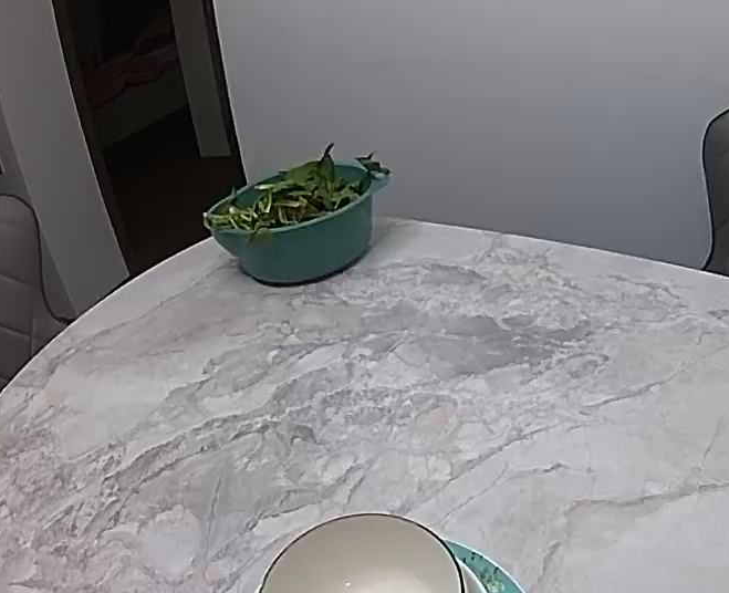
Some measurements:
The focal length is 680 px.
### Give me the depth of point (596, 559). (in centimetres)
About 48.2 centimeters

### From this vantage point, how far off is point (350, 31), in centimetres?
About 139.3 centimeters

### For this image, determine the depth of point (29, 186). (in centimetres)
About 234.6 centimeters

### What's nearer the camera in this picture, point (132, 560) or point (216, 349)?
Point (132, 560)

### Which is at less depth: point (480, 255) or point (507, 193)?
Point (480, 255)

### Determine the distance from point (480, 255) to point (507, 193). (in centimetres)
About 50.2 centimeters

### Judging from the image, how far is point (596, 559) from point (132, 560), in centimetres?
About 42.1 centimeters

